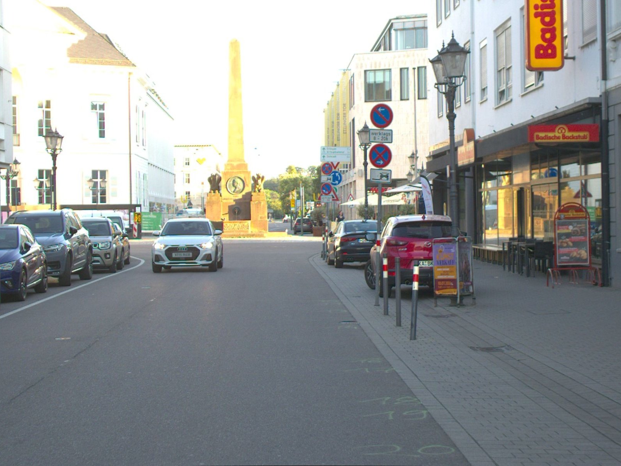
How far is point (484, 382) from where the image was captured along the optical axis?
12.6 metres

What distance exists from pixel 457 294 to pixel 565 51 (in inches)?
338

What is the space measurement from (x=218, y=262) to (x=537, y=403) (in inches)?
988

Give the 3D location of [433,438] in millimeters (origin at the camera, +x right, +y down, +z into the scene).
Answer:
(856, 1414, 9249)

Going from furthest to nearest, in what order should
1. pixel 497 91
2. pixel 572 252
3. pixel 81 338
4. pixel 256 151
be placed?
pixel 256 151 > pixel 497 91 > pixel 572 252 > pixel 81 338

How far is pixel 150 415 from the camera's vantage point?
10.4 meters

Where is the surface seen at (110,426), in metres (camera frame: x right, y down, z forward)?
(-1.47, 1.41, 9.76)

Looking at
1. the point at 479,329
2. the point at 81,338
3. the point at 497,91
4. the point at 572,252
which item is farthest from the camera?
the point at 497,91

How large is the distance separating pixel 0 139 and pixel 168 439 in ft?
139

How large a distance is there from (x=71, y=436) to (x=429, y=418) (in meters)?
2.72

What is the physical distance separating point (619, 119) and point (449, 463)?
61.8ft

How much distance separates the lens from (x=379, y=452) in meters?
8.70

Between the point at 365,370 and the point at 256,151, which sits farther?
the point at 256,151

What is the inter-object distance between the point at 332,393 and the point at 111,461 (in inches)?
141

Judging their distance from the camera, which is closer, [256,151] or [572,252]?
[572,252]

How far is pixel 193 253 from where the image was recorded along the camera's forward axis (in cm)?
3578

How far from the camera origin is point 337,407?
10887 mm

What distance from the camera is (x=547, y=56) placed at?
28.8 m

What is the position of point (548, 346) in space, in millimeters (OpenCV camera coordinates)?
(2834, 1346, 15882)

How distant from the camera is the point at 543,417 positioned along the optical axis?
10.4 metres

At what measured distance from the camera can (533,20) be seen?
35.2 meters

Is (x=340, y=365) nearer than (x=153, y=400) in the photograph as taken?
No

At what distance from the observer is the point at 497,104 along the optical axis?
41432 mm
